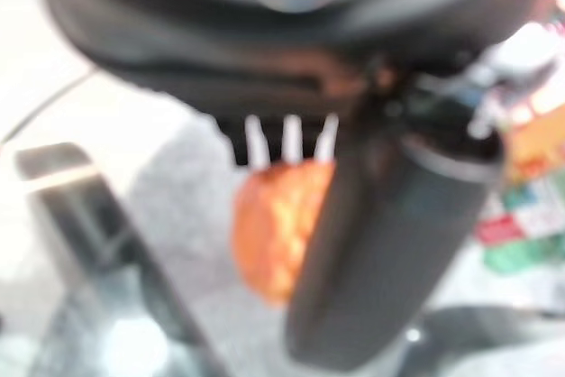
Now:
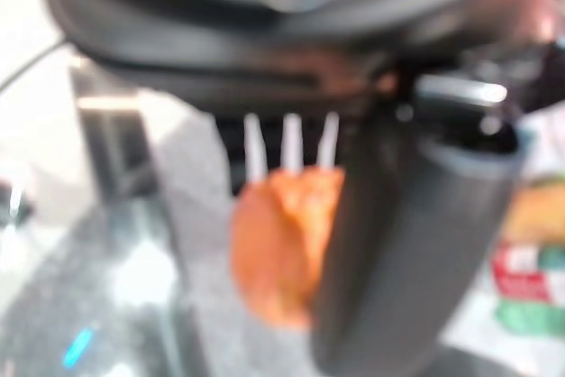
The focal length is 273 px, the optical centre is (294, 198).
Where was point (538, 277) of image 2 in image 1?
[509, 219]
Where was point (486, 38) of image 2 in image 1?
on the gripper
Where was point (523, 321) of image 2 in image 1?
[507, 261]
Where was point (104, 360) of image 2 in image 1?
out of view
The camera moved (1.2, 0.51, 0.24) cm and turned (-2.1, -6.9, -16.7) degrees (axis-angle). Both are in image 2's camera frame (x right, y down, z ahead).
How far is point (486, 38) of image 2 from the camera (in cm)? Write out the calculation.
Same point in image 1: it moves with the camera, so can't triangulate
Depth by eye ≈ 4.3 cm
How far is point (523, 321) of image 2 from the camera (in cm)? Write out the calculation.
Same point in image 1: (507, 261)
Lens distortion: small
Without the rotation = (507, 261) rotated by (2.1, 6.9, 16.7) degrees = (532, 325)
Shift in x = 532 - 523 = 9 px, too small to triangulate
Depth by eye ≈ 29.4 cm
